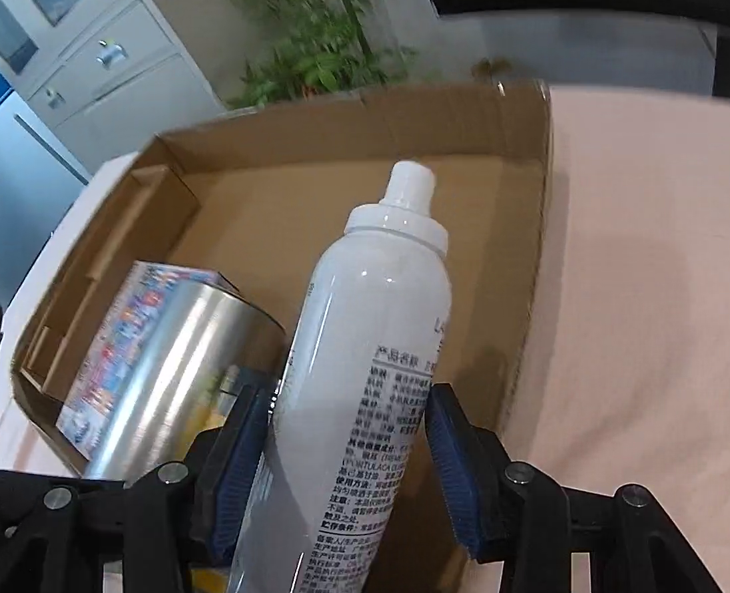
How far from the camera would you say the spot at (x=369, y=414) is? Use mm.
106
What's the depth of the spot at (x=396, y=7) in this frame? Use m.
0.805
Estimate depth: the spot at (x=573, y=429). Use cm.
21.2
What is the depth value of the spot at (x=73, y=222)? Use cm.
65.8
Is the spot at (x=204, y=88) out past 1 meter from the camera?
No.
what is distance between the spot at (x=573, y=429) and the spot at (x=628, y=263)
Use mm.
124
